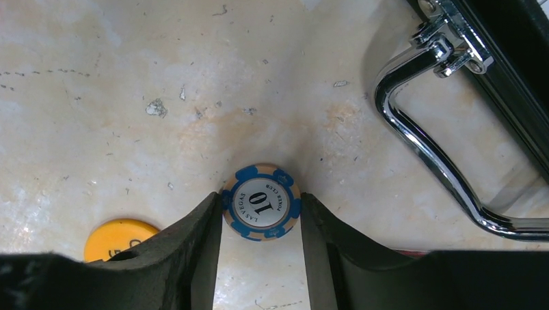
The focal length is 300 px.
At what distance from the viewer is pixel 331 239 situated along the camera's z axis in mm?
89

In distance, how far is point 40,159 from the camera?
144 millimetres

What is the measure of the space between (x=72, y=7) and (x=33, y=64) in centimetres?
3.2

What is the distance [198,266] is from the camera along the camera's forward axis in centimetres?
9.8

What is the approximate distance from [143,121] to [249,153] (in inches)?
2.05

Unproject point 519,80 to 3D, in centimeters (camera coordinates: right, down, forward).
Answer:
(8.3, -2.5, 9.9)

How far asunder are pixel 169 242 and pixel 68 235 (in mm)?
112

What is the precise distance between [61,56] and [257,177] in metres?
0.103

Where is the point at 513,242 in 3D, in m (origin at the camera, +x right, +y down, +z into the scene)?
(0.131, 0.048, 0.161)

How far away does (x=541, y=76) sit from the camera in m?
0.096

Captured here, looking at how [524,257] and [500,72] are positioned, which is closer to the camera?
[524,257]

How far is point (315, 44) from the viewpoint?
12.9 cm

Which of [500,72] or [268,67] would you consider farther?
[268,67]

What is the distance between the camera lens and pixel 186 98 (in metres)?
0.135

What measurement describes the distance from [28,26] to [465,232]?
233mm

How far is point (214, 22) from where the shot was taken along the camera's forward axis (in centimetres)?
12.5

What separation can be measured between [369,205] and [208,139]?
8.8 centimetres

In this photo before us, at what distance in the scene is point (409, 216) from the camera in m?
0.155

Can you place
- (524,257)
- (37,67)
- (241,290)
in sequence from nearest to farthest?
(524,257) < (37,67) < (241,290)

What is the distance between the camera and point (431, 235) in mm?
159

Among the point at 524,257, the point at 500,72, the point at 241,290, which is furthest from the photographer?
the point at 241,290

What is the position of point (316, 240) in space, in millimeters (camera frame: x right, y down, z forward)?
(16, 33, 114)

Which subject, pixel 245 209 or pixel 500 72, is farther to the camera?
pixel 245 209
